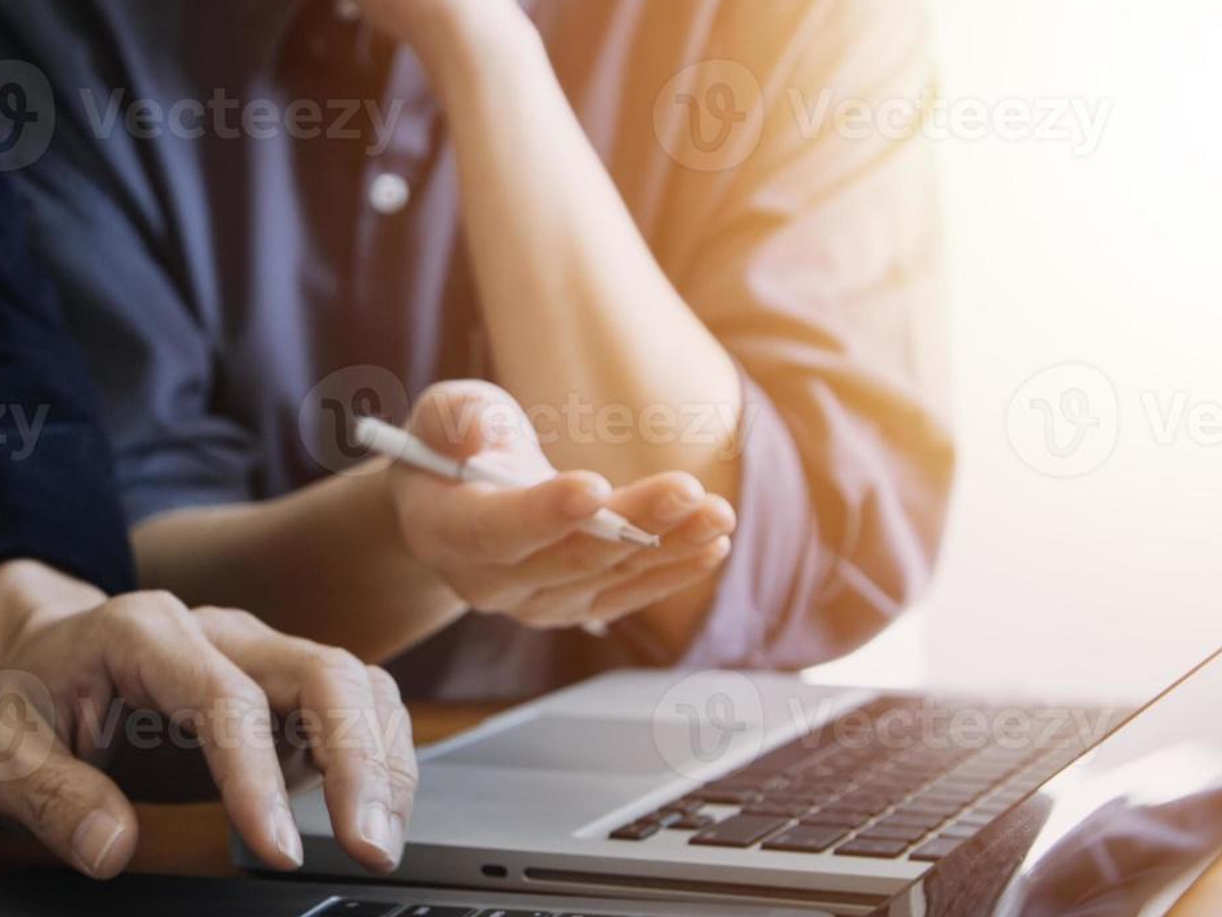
- Depth to the laptop keyboard located at column 882, row 784, please.
- 77.7 cm
- Depth to the white stylus pen located at column 485, row 476, please.
- 93.0 cm
- Depth to the silver laptop located at column 720, row 789, please.
- 76.8 cm
- Depth to the surface at column 842, row 236, please.
- 119.2 cm
- Depth to the surface at column 941, row 456, please.
- 116.8 cm
